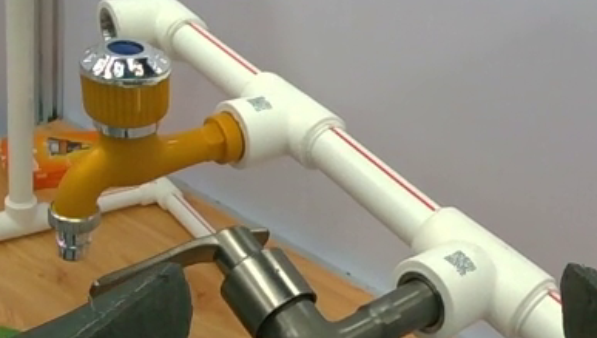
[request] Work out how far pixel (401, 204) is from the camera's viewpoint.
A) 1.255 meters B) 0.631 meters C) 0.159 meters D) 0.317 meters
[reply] D)
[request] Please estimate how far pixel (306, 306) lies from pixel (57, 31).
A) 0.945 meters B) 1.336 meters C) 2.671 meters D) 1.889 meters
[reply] A)
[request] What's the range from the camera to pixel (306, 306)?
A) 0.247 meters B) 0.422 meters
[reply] A)
